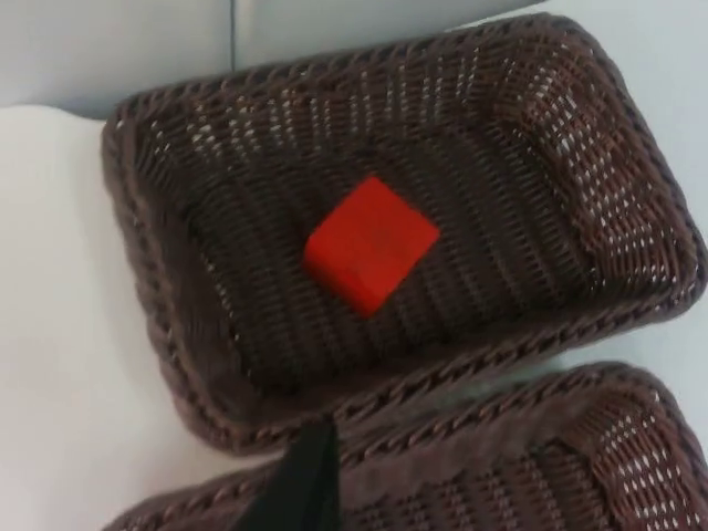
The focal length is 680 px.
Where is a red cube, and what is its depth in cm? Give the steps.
Location: (371, 243)
Edges: (330, 288), (404, 201)
Span in the image = √((404 − 330)² + (288 − 201)²) = 114 px
Physical span ≈ 6.0 cm
Depth = focal length × physical span ÷ span in the image = 680 × 6.0 ÷ 114 = 35.8 cm
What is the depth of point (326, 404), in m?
0.31
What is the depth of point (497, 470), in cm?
37.2
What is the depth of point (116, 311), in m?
0.38
